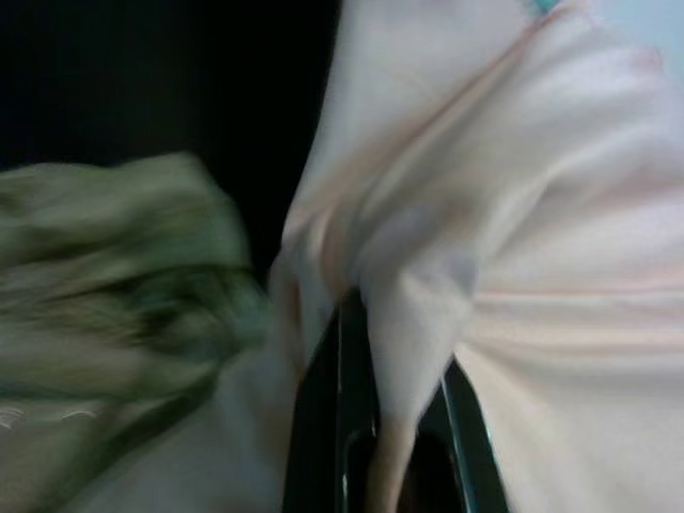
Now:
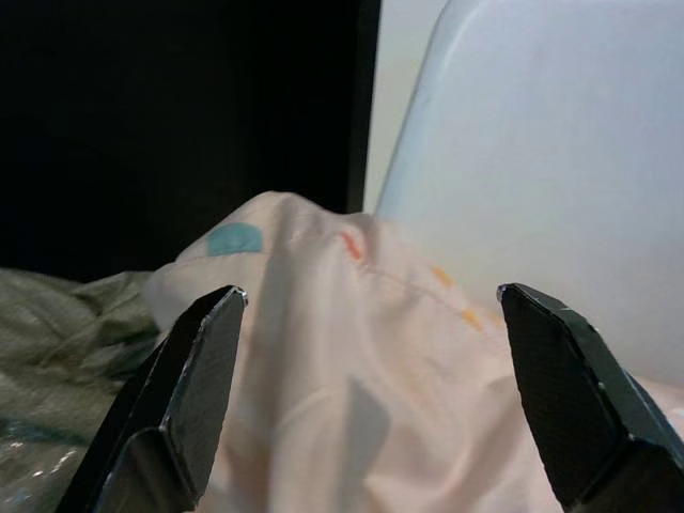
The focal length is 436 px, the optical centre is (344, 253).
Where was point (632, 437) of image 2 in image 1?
on the gripper
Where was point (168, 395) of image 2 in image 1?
on the gripper
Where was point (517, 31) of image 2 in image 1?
out of view
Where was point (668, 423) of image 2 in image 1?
on the gripper
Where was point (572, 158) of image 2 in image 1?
out of view
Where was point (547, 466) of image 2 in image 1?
on the gripper
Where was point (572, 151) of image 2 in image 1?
out of view
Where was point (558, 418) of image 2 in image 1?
on the gripper
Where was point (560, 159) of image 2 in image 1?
out of view
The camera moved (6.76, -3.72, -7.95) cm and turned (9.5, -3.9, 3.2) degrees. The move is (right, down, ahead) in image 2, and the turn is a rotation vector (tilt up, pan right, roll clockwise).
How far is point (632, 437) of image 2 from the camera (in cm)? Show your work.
Same point in image 1: it moves with the camera, so can't triangulate
Depth ~ 6.6 cm
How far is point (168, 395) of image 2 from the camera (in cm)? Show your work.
Same point in image 1: it moves with the camera, so can't triangulate
Depth ~ 7.2 cm
